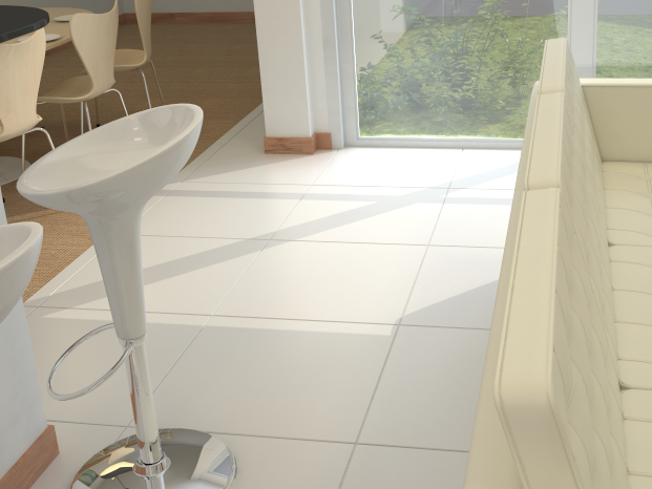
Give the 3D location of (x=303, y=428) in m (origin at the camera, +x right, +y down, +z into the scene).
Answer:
(-0.06, 0.54, 2.77)

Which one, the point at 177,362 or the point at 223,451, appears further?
the point at 177,362

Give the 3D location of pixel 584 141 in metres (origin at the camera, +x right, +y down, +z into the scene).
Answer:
(0.79, -0.32, 2.79)

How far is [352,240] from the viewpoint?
158 inches

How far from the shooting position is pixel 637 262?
2.60 metres

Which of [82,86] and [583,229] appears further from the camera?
[82,86]

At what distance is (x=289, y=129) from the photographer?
5160mm

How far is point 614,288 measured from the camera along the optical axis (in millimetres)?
2458

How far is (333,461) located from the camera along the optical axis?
2.62 metres

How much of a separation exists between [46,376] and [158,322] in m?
0.45

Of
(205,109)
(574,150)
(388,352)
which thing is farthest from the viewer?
(205,109)

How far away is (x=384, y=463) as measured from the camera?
2591 mm

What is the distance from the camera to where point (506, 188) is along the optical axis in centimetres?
448

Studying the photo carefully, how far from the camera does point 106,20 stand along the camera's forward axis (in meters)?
4.73

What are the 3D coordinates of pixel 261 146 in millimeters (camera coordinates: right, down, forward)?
(-367, -567, 5376)

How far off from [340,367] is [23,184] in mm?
1277

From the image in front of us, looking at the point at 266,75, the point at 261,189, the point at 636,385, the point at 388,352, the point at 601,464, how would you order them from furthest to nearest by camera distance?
1. the point at 266,75
2. the point at 261,189
3. the point at 388,352
4. the point at 636,385
5. the point at 601,464

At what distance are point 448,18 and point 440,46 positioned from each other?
0.16 metres

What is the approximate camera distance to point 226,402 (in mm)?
2937

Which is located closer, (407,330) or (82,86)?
(407,330)

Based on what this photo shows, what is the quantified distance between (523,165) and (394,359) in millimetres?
868

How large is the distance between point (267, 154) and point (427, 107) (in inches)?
36.9

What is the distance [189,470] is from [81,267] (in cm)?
164
